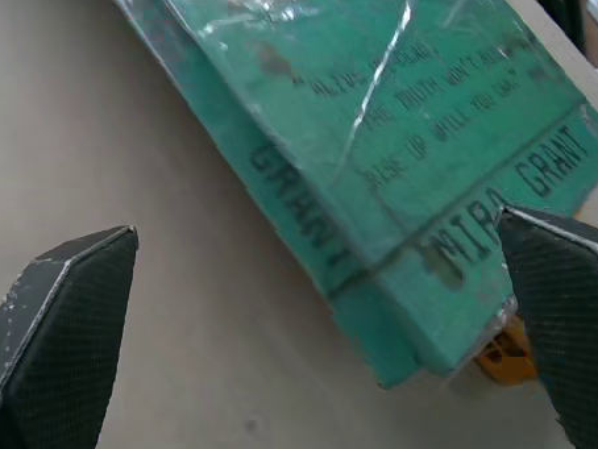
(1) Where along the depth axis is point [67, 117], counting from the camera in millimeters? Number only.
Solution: 144
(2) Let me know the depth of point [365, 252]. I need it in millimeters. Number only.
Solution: 132
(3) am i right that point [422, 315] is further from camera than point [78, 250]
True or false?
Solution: True
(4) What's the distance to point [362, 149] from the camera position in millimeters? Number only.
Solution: 150
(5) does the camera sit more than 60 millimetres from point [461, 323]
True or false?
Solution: True
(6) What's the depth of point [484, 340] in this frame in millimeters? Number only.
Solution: 138
